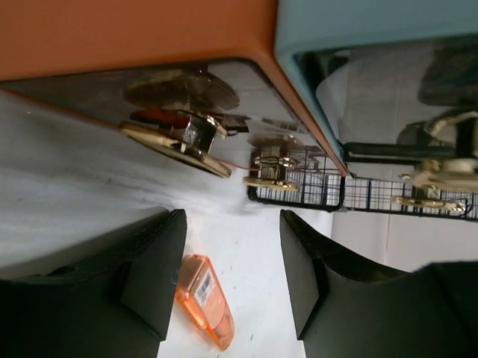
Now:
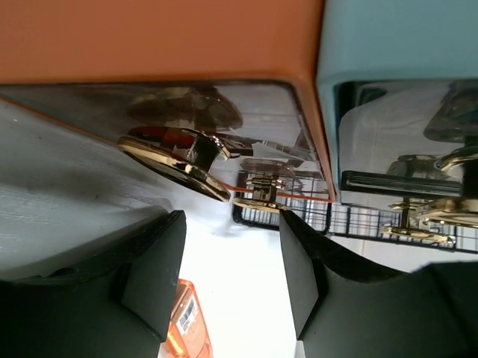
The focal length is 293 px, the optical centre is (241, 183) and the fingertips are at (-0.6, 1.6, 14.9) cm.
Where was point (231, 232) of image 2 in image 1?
[247, 210]
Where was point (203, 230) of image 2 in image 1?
[218, 209]
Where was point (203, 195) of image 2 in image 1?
[214, 175]
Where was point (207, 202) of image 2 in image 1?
[219, 182]
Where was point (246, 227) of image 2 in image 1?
[262, 205]
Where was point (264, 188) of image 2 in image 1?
[272, 166]
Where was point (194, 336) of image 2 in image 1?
[213, 307]
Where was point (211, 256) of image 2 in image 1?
[228, 233]
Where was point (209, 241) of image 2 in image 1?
[224, 220]
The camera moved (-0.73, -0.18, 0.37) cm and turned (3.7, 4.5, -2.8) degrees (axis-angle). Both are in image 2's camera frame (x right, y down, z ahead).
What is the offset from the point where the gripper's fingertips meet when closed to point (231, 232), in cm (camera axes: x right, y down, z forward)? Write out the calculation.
Match in image 1: (247, 210)
Lens distortion: small
Without the rotation = (247, 210) rotated by (-3.7, -4.5, 2.8) degrees = (222, 229)
Disparity in x = 222 − 231 = -9 px, too small to triangulate
Depth by eye ≈ 23.1 cm
Right of the camera = (x − centre x) × depth ÷ focal length = (231 − 241) × 23.1 ÷ 293 = -0.8 cm
Down from the camera = (y − centre y) × depth ÷ focal length = (232 − 183) × 23.1 ÷ 293 = 3.9 cm
Offset = (right, down, depth) − fingertips = (-0.8, 3.9, 23.1) − (-0.6, 1.6, 14.9) = (-0.2, 2.3, 8.2) cm
Between the fingers? no
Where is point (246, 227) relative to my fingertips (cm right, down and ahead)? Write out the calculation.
Match in image 1: (262, 205)
Lens distortion: small
Without the rotation = (262, 205) rotated by (-3.7, -4.5, 2.8) degrees = (237, 225)
Disparity in x = 237 − 246 = -9 px, too small to triangulate
Depth by eye ≈ 26.2 cm
Right of the camera = (x − centre x) × depth ÷ focal length = (246 − 241) × 26.2 ÷ 293 = 0.4 cm
Down from the camera = (y − centre y) × depth ÷ focal length = (227 − 183) × 26.2 ÷ 293 = 3.9 cm
Offset = (right, down, depth) − fingertips = (0.4, 3.9, 26.2) − (-0.6, 1.6, 14.9) = (1.0, 2.3, 11.3) cm
Between the fingers? no
